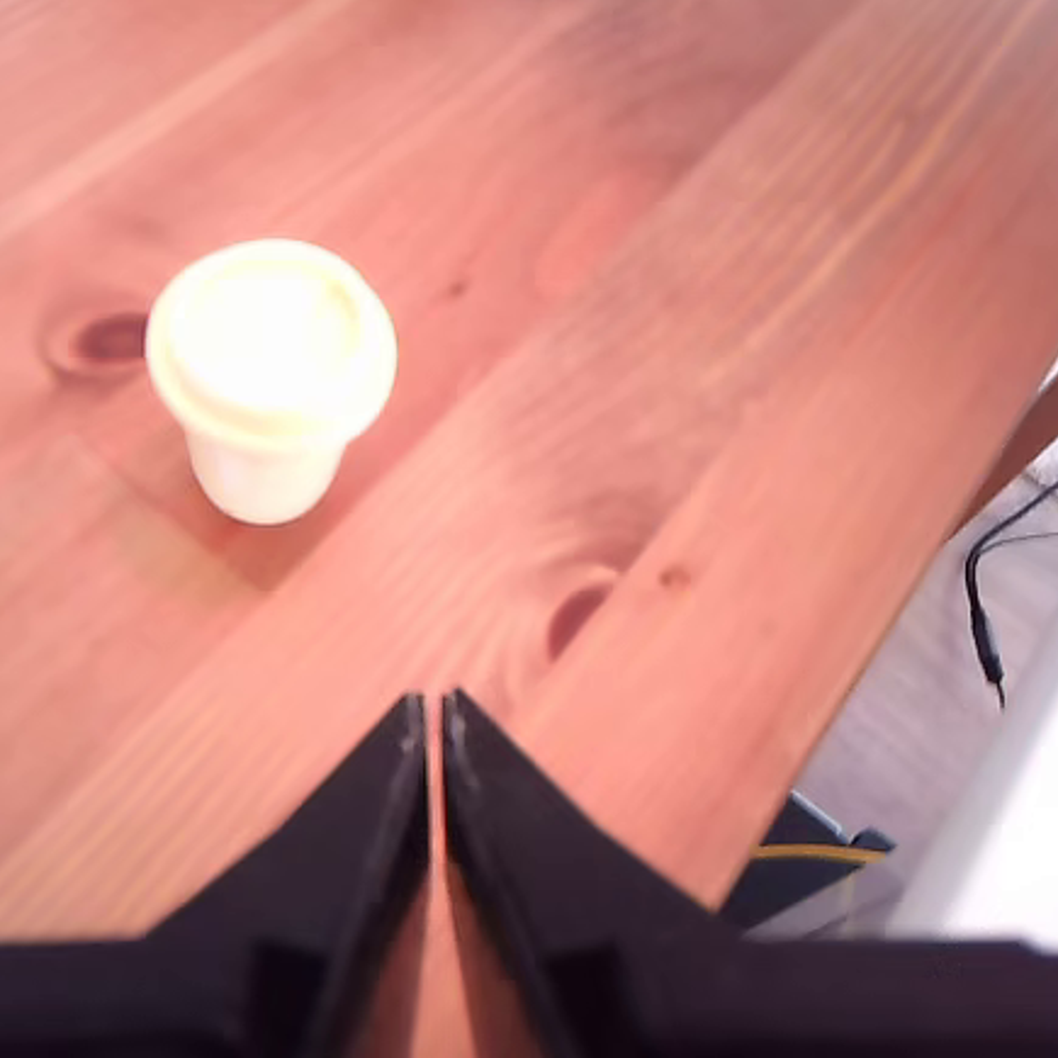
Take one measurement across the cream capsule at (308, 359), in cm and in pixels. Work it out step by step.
Real span ≈ 3.6 cm
Edge pixels: (178, 422), (390, 320)
Apparent span = √((390 - 178)² + (422 - 320)²) = 235 px
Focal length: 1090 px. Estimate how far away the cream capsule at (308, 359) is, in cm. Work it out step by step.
Depth = focal length · real span / apparent span = 1090 · 3.6 / 235 = 16.7 cm
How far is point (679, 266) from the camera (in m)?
0.24
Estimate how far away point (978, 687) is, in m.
1.10
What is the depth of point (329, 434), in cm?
16.0
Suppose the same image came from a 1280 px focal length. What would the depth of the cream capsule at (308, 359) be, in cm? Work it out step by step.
Depth = focal length · real span / apparent span = 1280 · 3.6 / 235 = 19.6 cm
